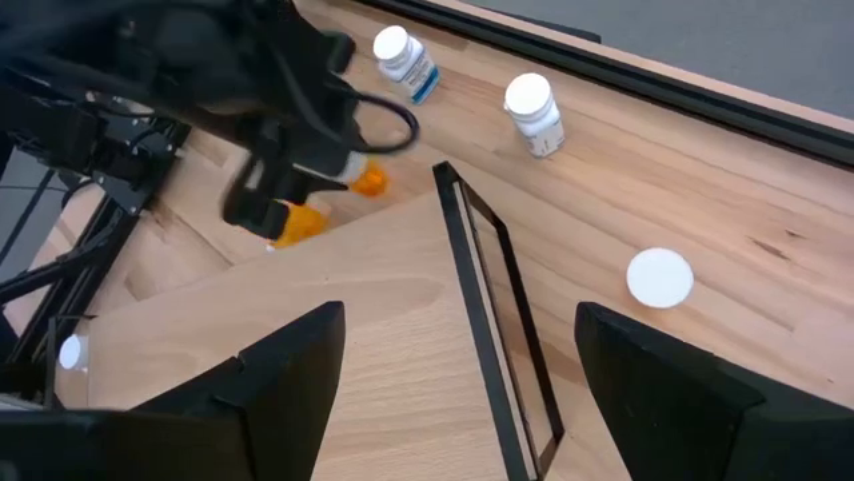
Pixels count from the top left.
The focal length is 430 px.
Q1. A scanner reads this picture one horizontal line at a time, beginning with the top line. Which of the white bottle at (x=407, y=66) or the white cap at (x=659, y=275) does it reach first?
A1. The white bottle.

Q2. Hand placement for shoving the white cap at (x=659, y=275) toward the gripper: right or left side of it, from the camera's view?
A2. Right.

Q3. A scan reads the image's pixels row by row starting from the top. Which does it reach first, the white bottle at (x=407, y=66) or the white cap at (x=659, y=275)?
A3. The white bottle.

Q4. Which direction in the camera image, right or left, would you advise sending the gripper so it ends up nearer the white cap at (x=659, y=275)?
A4. Right.

